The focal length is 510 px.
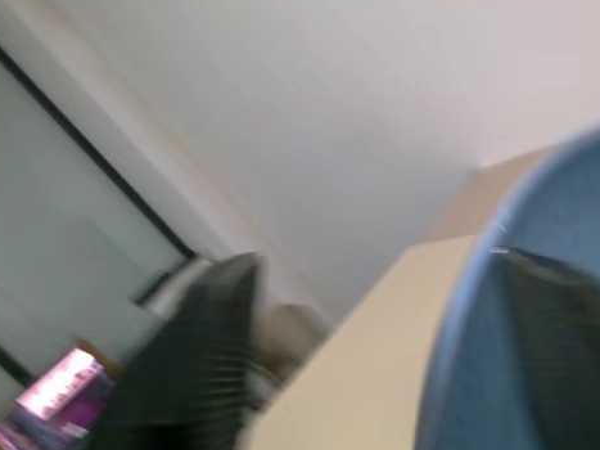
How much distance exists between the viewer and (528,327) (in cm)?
8.4

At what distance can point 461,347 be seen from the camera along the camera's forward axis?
0.093 m

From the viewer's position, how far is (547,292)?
3.17 inches

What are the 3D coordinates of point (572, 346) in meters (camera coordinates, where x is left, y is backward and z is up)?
(-0.040, -0.072, -0.018)

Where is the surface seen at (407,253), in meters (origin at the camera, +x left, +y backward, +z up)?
(-0.165, -0.765, -0.044)

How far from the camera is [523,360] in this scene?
83mm

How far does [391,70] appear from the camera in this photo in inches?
32.34

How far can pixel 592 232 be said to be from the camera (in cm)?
13.8

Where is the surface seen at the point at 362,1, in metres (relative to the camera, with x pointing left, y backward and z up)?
(-0.098, -0.779, 0.343)

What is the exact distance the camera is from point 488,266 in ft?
0.328

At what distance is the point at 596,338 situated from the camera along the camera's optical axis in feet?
0.224

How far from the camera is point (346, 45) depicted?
0.844 m
